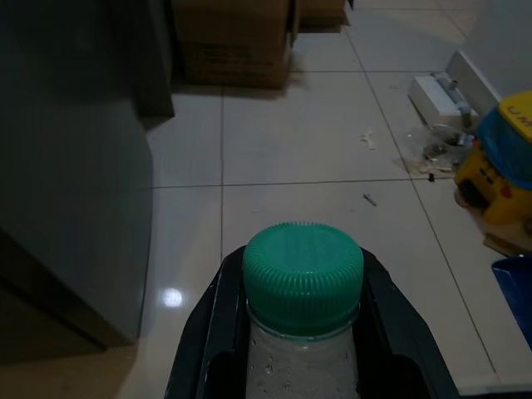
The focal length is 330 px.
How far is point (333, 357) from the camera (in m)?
0.070
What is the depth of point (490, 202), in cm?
82.4
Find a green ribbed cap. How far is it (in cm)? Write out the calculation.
Position in the image: (303, 268)
Edge pixels: (243, 279), (362, 279)
Size in pixels = 362 - 243 = 119 px
True size ≈ 2.4 cm
Depth = focal length × true size / size in pixels = 330 × 2.4 / 119 = 6.7 cm
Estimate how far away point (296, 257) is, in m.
0.068
